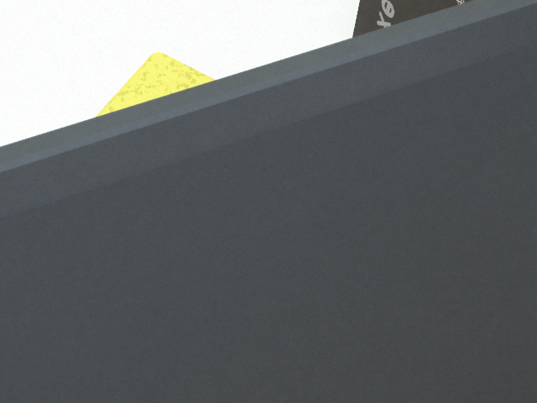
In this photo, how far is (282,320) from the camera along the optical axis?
8.60 inches

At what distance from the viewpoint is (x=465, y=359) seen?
24.4cm

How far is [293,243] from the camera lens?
21.2 cm

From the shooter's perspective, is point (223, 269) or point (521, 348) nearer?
point (223, 269)

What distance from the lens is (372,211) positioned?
0.217 m

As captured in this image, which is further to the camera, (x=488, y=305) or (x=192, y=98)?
(x=488, y=305)

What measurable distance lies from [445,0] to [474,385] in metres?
0.178

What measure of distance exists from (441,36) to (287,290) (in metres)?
0.054

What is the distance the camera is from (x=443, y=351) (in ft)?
0.788

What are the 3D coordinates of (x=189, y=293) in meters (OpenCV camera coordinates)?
(-0.014, 0.016, 0.207)

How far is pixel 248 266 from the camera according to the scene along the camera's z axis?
210 millimetres

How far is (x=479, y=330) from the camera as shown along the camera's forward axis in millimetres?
242

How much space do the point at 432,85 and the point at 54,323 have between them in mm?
80

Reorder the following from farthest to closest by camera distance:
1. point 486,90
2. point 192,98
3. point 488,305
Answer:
point 488,305, point 486,90, point 192,98

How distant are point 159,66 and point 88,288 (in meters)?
0.224

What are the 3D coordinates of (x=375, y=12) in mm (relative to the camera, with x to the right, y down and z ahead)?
(40, -71, 434)

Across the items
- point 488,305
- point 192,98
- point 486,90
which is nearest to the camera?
point 192,98

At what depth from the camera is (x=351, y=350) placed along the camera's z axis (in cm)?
22.9

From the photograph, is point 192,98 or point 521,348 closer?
point 192,98

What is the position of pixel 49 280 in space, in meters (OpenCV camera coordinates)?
(-0.037, 0.013, 0.193)

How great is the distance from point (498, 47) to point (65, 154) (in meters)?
0.083

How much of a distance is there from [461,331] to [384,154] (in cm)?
4.9

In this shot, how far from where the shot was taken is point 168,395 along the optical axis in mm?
214
